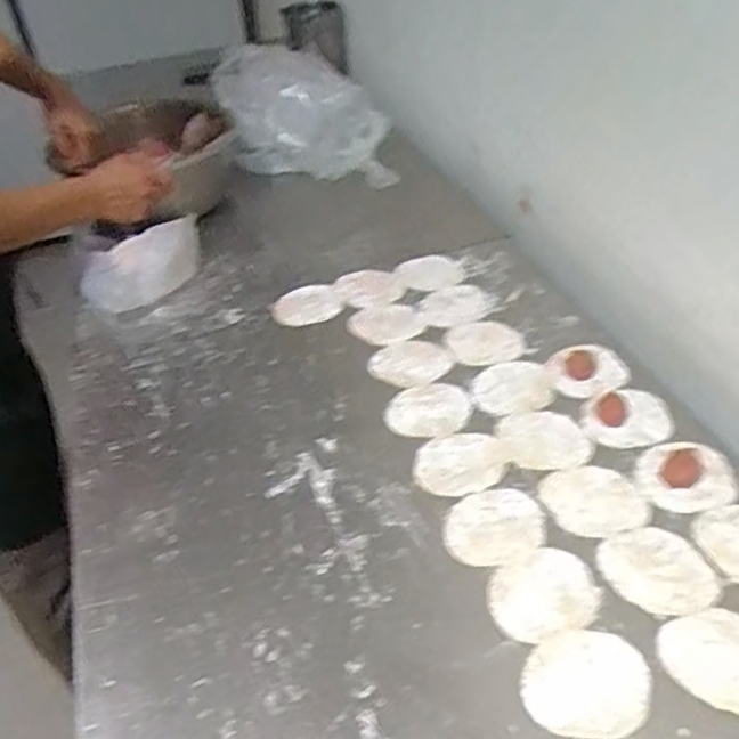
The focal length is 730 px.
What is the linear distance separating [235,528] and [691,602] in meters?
0.388

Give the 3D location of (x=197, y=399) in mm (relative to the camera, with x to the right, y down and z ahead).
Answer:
(-192, 34, 818)

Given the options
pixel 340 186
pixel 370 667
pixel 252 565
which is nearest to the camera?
pixel 370 667

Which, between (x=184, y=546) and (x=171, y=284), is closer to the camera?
(x=184, y=546)

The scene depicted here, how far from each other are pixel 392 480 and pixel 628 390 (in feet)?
0.869

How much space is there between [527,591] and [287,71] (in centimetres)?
84.4

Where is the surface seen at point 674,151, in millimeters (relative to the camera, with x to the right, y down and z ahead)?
(433, -310, 1035)

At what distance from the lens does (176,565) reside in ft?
2.128

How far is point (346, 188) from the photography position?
1113mm

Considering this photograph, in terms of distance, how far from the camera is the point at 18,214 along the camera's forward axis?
89.2 centimetres

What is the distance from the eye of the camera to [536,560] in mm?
611

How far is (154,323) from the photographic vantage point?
36.10 inches

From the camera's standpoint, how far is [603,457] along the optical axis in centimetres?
69.1

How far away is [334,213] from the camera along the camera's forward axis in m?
1.079

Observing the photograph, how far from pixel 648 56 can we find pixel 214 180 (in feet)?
2.067

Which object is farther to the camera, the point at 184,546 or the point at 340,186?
the point at 340,186

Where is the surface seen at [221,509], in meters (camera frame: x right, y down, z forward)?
(-0.139, 0.131, 0.685)

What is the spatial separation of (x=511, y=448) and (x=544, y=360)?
0.490ft

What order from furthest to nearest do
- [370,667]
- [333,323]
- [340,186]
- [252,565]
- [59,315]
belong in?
[340,186]
[59,315]
[333,323]
[252,565]
[370,667]

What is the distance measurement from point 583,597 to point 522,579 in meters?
0.048

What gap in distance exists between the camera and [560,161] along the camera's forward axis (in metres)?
1.071

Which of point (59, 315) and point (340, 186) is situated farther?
point (340, 186)

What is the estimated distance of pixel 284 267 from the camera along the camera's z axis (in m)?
0.996
